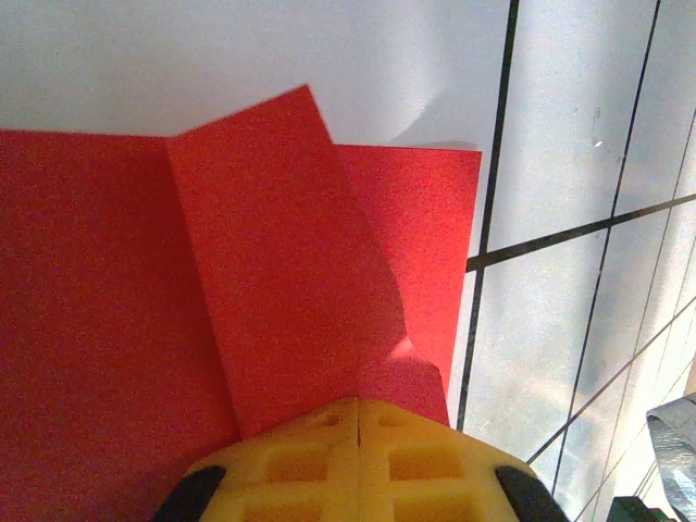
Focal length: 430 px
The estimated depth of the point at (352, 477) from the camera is 0.062 m.
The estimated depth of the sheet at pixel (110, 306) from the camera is 0.055 m.
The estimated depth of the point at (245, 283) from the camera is 0.067 m.
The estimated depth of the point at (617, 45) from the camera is 0.141 m.
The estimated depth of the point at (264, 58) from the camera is 0.061 m.
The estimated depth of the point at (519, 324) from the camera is 0.142 m.
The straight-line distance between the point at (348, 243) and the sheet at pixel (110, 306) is 0.040 m.
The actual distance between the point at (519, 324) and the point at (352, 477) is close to 0.098 m.
